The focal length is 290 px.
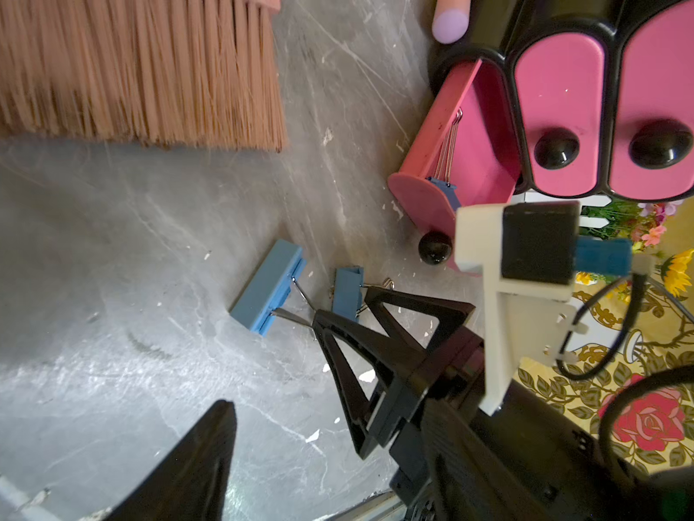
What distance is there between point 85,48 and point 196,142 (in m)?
0.043

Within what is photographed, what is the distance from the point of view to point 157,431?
0.142 meters

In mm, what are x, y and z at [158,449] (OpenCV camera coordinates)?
(-97, 91, 144)

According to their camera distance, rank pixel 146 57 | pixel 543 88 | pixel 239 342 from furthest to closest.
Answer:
1. pixel 543 88
2. pixel 239 342
3. pixel 146 57

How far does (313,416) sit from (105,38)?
242 millimetres

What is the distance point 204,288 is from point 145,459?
3.33 inches

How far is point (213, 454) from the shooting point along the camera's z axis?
0.083 m

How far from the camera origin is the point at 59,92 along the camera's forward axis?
0.087 m

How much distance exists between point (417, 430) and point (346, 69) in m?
0.202

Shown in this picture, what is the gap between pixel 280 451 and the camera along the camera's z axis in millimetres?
212

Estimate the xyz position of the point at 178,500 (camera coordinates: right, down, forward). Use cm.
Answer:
(-4.1, 5.4, 6.8)

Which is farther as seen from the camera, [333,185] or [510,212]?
[333,185]

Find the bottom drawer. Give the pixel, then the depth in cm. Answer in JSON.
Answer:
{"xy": [425, 198], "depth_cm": 23.2}

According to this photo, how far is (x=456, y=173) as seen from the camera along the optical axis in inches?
12.23

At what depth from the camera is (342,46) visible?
184 millimetres

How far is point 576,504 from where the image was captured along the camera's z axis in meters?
0.126

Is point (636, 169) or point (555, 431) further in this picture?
point (636, 169)

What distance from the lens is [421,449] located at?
0.140 m
